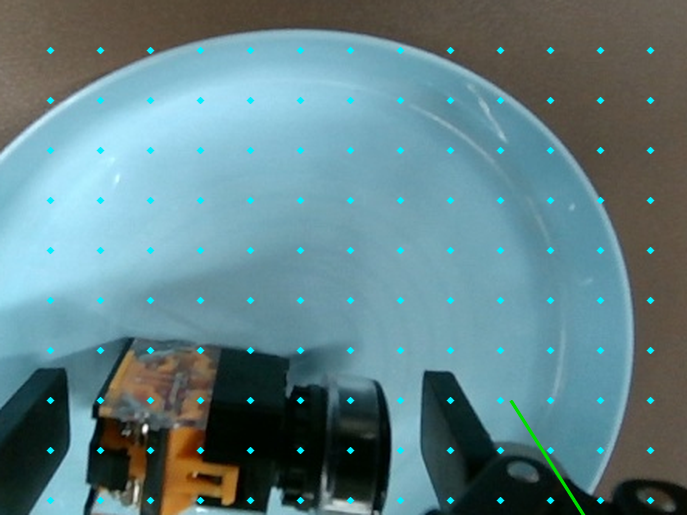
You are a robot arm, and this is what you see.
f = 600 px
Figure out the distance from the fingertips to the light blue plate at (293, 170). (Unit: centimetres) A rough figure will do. approx. 7 centimetres
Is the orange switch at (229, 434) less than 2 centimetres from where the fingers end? nope
